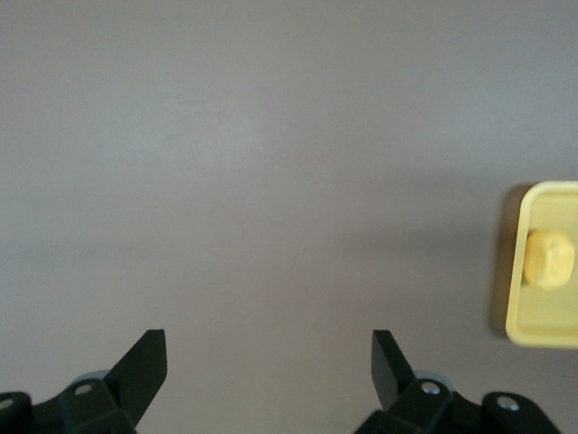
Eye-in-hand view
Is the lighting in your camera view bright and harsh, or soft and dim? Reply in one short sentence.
The lighting is soft and rather dim.
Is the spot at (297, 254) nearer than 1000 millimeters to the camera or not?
yes
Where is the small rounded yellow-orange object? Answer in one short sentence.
It is in the pale yellow tray.
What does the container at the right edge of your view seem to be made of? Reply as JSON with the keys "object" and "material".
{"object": "container", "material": "plastic"}
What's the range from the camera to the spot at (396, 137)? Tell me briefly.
The camera is 543 millimeters from the spot at (396, 137).
